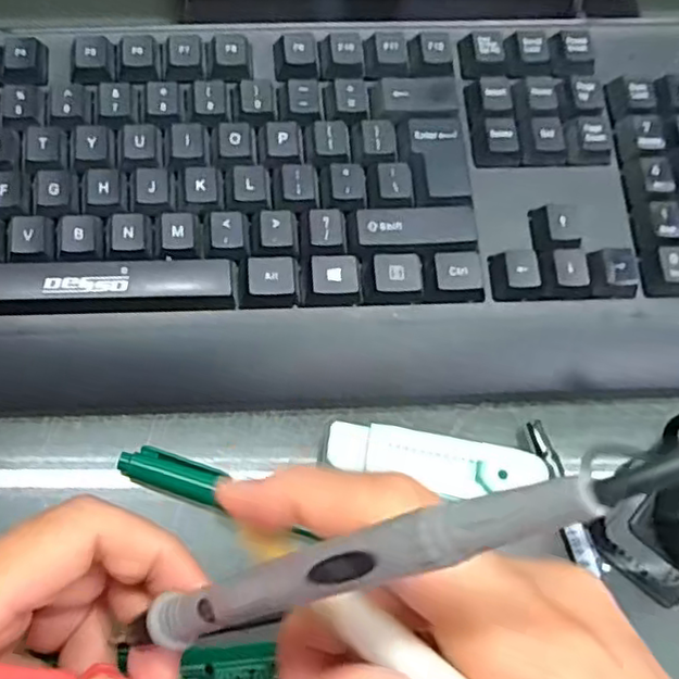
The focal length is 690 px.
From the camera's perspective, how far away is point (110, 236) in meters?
0.253

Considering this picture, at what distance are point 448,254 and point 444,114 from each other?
0.199 ft

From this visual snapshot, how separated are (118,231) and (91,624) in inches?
5.56

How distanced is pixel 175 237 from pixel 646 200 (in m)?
0.189

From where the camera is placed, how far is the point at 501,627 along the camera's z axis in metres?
0.142

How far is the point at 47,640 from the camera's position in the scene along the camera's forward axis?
179 millimetres

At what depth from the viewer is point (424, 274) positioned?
27.7 centimetres

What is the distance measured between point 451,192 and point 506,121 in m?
0.041

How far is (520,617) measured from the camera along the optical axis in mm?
143

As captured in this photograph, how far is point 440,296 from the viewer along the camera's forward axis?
0.280 m

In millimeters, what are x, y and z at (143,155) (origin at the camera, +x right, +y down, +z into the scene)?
(-79, -73, 263)

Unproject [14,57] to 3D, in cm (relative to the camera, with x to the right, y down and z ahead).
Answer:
(-13.4, -11.6, 26.2)

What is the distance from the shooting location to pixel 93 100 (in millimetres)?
265

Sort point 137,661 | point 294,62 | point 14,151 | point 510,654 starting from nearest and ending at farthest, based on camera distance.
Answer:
point 510,654 < point 137,661 < point 14,151 < point 294,62

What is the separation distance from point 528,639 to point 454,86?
227 millimetres

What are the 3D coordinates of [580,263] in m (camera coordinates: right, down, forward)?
(0.089, -0.030, 0.292)

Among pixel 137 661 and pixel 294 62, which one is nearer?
pixel 137 661

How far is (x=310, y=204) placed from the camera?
273 mm

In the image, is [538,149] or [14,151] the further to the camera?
[538,149]

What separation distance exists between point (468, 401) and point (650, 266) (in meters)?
0.088

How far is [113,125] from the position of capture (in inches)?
10.38

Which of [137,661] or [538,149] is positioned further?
[538,149]

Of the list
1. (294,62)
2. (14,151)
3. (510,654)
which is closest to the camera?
(510,654)
